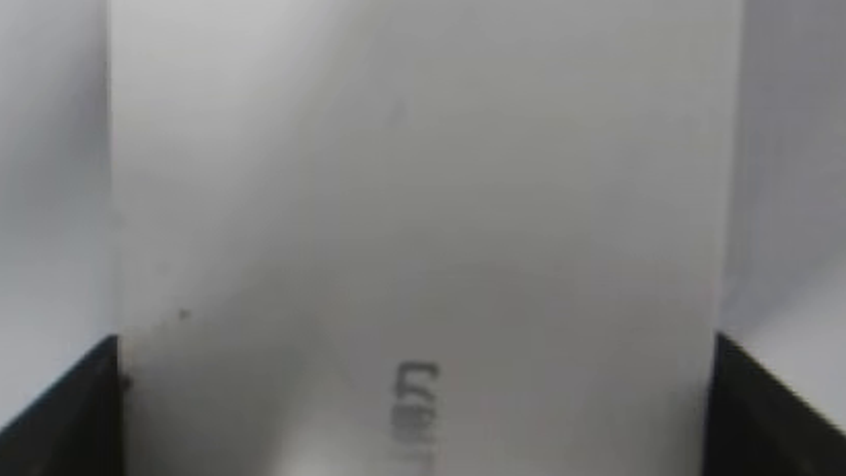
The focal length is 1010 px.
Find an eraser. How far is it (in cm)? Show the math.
Pixel: (418, 250)
Opposite edges: (120, 251), (725, 251)
Size in pixels = 725 - 120 = 605 px
Physical size ~ 6.5 cm
Distance from the camera = focal length * physical size / size in pixels = 1010 * 6.5 / 605 = 10.9 cm
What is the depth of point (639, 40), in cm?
10.3
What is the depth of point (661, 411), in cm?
11.1
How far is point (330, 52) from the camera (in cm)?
10.4
